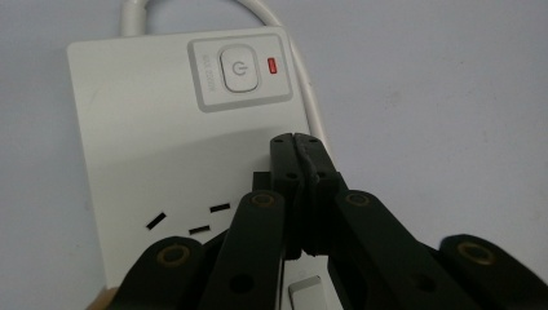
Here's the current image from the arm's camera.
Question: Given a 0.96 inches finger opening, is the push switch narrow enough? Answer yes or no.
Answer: Yes.

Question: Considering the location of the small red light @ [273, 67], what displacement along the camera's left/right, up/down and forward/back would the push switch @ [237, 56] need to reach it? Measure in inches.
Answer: 0.6 right, then 0.1 down, then 0.1 forward

